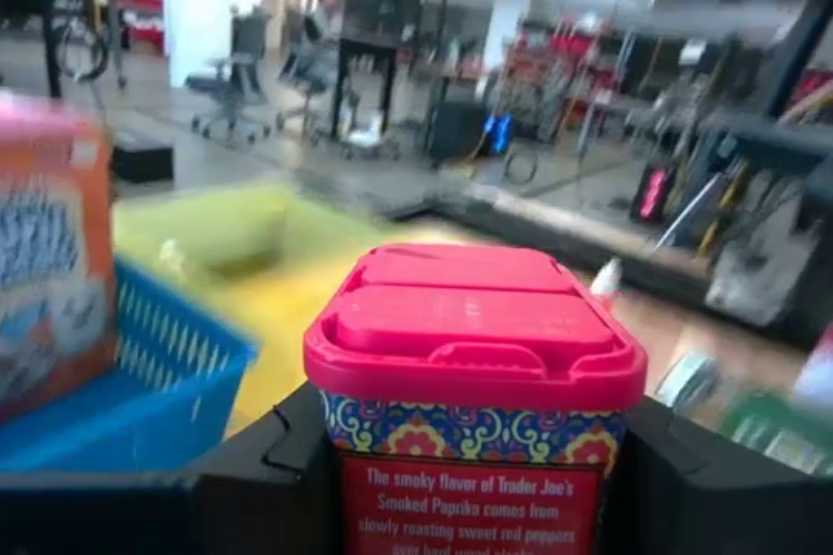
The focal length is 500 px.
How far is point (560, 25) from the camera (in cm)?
376.7
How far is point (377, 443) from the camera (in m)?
0.07
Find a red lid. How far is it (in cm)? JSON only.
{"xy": [466, 326], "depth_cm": 6.9}
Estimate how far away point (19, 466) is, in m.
0.13
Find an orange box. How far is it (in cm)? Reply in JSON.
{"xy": [14, 285], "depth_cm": 19.1}
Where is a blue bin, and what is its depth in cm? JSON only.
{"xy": [141, 421], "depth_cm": 15.6}
